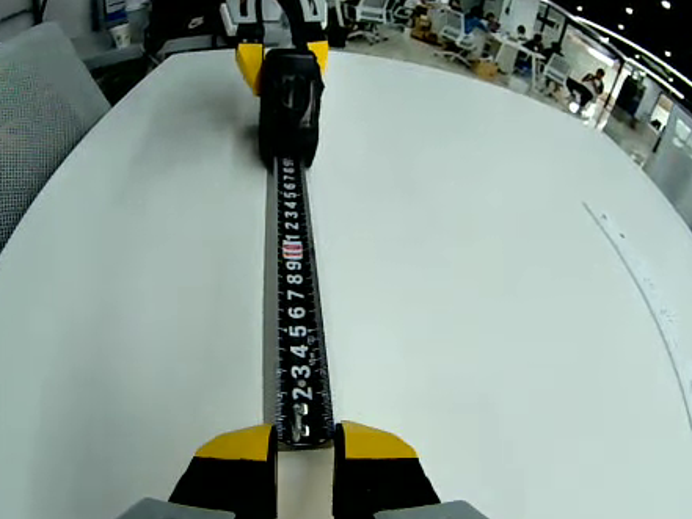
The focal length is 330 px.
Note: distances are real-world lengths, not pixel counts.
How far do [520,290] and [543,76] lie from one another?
5095 mm

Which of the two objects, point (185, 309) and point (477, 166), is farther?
point (477, 166)

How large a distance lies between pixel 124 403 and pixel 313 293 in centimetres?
10.8

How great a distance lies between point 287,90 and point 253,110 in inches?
5.03

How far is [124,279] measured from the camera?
0.519 ft

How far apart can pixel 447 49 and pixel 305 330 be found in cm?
496.2

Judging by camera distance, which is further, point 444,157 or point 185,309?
point 444,157

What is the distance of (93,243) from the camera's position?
170 mm

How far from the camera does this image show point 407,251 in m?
0.214

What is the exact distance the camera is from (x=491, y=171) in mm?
319

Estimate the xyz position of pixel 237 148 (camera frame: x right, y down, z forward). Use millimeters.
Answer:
(-91, -97, 264)

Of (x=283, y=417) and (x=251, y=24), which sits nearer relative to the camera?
(x=283, y=417)

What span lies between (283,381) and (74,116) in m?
0.376

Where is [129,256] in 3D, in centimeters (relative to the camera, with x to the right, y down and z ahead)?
(-13.0, -0.2, 17.0)

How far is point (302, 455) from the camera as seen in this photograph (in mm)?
121

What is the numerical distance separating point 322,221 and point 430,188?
0.351 feet

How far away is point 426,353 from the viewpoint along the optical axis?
0.167m

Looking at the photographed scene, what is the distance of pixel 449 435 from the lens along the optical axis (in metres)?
0.139

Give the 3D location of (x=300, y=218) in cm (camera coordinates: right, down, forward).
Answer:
(-2.8, -2.5, 20.0)

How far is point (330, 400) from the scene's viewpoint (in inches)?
5.06

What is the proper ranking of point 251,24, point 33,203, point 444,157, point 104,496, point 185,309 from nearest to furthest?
point 104,496 → point 185,309 → point 33,203 → point 251,24 → point 444,157

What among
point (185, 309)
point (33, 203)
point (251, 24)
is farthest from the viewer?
point (251, 24)

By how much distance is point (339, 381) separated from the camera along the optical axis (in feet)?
0.487
